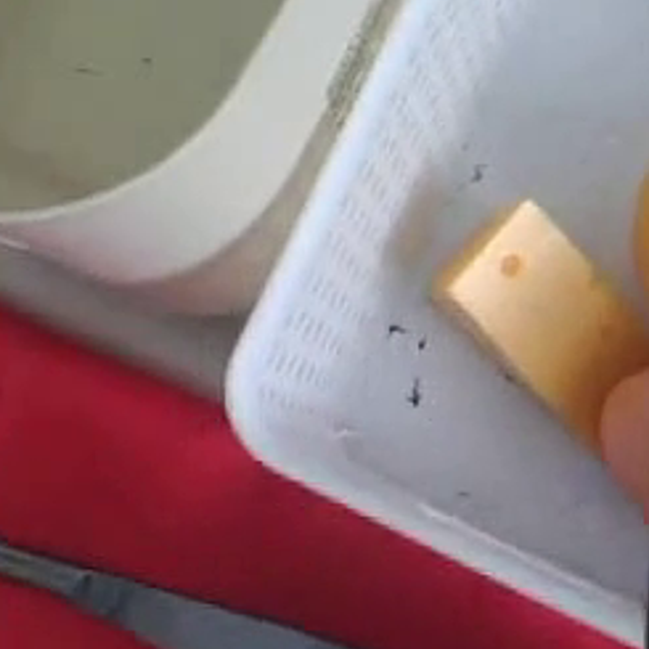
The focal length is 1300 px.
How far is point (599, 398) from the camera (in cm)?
34.0
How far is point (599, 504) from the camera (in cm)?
34.8
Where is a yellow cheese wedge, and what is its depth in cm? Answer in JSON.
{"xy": [525, 290], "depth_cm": 33.2}
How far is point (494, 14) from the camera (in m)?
0.366
